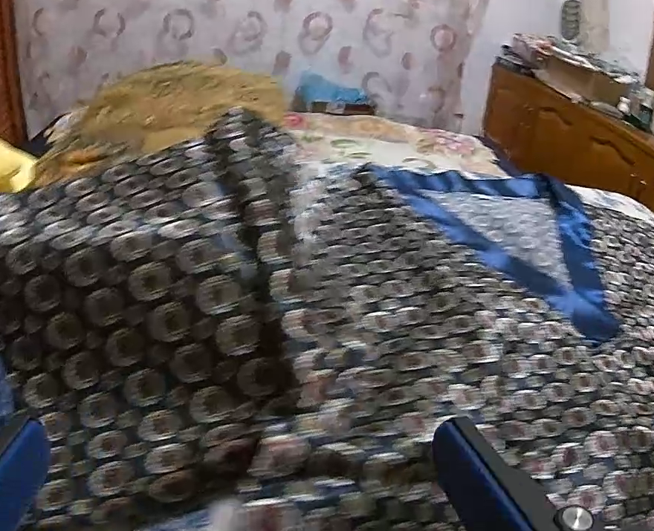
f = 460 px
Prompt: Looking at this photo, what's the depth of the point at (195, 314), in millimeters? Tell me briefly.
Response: Measured from the camera, the point at (195, 314) is 180 millimeters away.

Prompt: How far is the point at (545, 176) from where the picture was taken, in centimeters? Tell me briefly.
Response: In this image, the depth of the point at (545, 176) is roughly 47 centimeters.

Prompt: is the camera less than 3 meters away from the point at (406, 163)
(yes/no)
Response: yes

